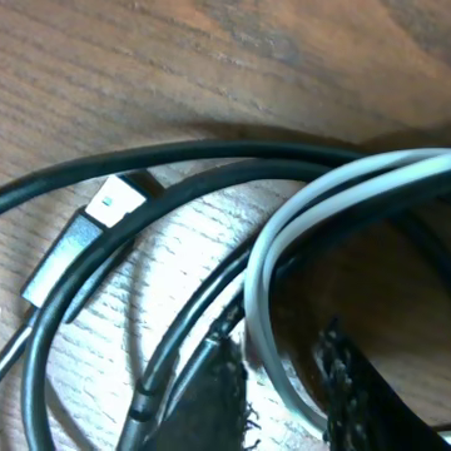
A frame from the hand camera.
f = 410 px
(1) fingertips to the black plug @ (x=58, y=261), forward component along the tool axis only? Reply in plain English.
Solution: 1.8 centimetres forward.
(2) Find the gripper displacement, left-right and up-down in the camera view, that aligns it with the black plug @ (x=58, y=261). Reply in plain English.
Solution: Jog 5.5 centimetres left and 1.9 centimetres up.
